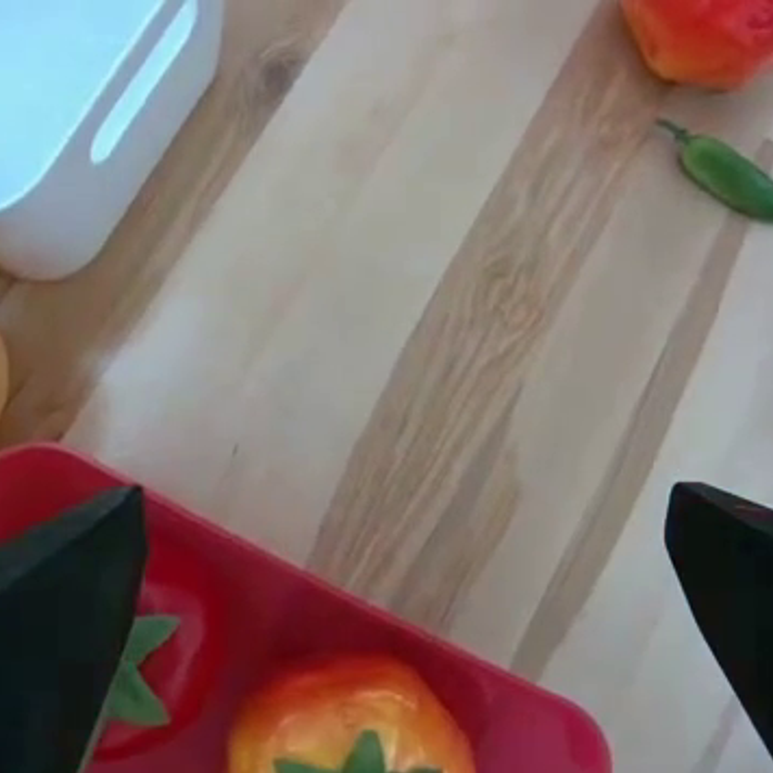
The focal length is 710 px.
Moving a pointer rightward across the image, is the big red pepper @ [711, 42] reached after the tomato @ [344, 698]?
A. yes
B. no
A
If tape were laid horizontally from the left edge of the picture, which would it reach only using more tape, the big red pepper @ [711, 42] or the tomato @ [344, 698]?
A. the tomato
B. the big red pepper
B
